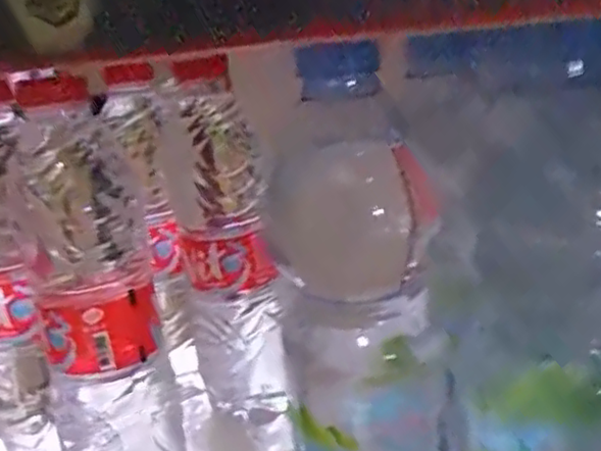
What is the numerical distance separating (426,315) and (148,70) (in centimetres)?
22.7

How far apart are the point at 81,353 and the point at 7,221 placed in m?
0.074

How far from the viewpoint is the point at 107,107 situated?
41.0 centimetres

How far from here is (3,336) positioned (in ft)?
1.234

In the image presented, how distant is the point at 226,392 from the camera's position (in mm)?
454

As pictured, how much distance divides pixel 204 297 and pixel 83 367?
97mm

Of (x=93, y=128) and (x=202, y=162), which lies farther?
(x=202, y=162)

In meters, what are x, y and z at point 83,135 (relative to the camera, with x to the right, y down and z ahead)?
(-0.109, -0.045, 0.346)

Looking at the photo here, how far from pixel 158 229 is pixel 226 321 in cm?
7.5

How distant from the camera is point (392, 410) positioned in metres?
0.282

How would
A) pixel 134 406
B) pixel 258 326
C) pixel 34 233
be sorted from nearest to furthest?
pixel 34 233 → pixel 134 406 → pixel 258 326

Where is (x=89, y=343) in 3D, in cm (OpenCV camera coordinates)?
(-10.1, 5.6, 32.9)

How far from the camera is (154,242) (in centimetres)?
44.5

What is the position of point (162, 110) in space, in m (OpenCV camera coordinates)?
(-0.096, -0.080, 0.479)

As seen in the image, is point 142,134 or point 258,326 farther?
point 142,134

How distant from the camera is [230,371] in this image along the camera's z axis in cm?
44.6

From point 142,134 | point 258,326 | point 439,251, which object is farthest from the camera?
point 142,134

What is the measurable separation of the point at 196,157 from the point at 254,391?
0.160 metres

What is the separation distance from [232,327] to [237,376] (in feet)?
0.137

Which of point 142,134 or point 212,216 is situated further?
point 142,134

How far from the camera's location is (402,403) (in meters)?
0.279

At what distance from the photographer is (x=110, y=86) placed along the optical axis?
0.427 m

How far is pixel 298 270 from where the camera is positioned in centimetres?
27.7
